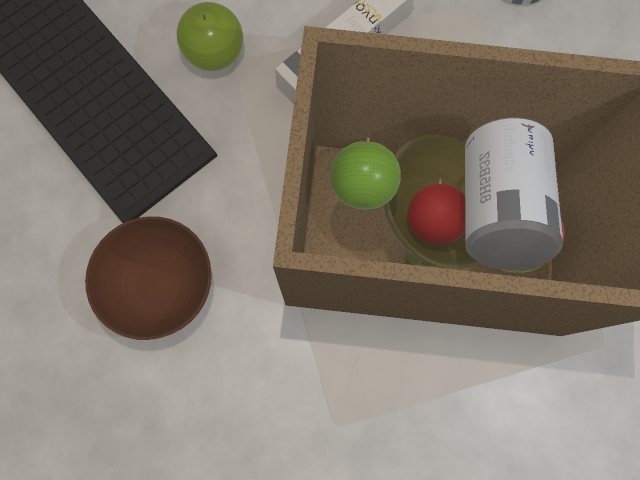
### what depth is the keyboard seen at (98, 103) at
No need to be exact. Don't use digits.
Sixty-nine centimetres.

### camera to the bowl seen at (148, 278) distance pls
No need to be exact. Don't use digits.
Sixty-six centimetres.

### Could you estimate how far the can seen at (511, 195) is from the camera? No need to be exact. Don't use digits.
Forty-six centimetres.

